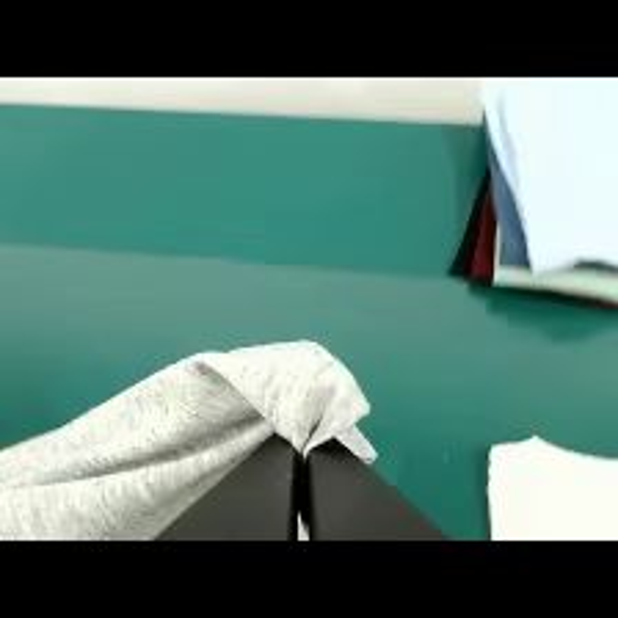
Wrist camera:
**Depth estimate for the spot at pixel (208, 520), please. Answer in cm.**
11.0

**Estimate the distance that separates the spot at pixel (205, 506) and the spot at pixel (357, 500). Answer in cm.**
2.8

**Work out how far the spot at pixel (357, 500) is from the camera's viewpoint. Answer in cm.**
11.6

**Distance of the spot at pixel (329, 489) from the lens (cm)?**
12.4

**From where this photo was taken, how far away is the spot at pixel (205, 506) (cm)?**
11.6

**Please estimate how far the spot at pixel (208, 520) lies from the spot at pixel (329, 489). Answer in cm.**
2.7

